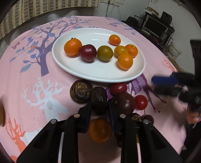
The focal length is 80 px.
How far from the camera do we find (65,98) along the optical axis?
0.423 feet

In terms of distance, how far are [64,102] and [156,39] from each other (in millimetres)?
1231

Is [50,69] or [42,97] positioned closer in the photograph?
[42,97]

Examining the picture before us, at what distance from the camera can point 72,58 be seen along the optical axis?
0.17 m

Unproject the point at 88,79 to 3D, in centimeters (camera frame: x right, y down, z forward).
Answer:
(-1.6, -0.5, 11.7)

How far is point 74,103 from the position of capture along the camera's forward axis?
12.8 cm

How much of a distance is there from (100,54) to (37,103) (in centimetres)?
16.8

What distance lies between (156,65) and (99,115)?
28.0cm

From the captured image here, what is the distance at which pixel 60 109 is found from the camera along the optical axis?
0.12 m

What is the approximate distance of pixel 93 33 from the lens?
0.823 ft

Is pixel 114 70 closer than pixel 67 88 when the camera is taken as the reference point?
No

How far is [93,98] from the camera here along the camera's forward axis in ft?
0.35

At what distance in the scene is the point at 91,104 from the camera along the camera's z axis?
10.7cm

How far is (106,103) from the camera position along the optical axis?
0.354 feet

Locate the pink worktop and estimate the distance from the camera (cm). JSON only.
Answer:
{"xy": [37, 78], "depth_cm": 13.7}

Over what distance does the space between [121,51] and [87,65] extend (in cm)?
9.2

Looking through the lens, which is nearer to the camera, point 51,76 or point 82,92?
point 82,92

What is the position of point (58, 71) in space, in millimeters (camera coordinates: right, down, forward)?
(-90, -24, 154)
